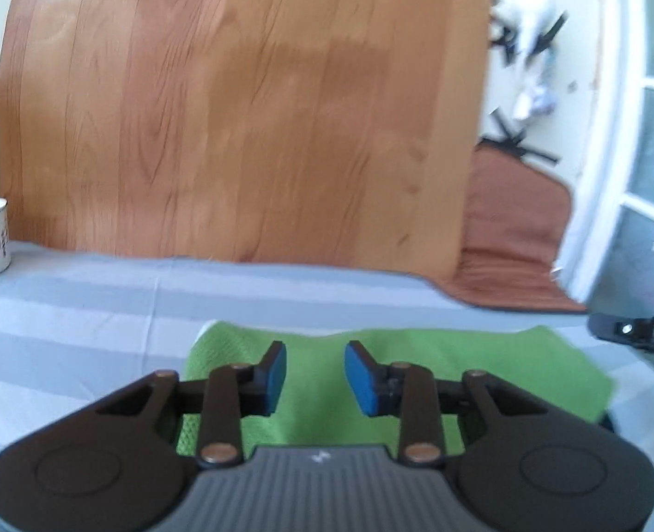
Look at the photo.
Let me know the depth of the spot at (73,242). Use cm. 39.8 centimetres
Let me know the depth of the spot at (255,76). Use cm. 38.3 centimetres
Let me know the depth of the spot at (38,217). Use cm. 36.9 centimetres
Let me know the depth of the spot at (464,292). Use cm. 47.8 centimetres
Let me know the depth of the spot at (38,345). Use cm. 21.7 centimetres
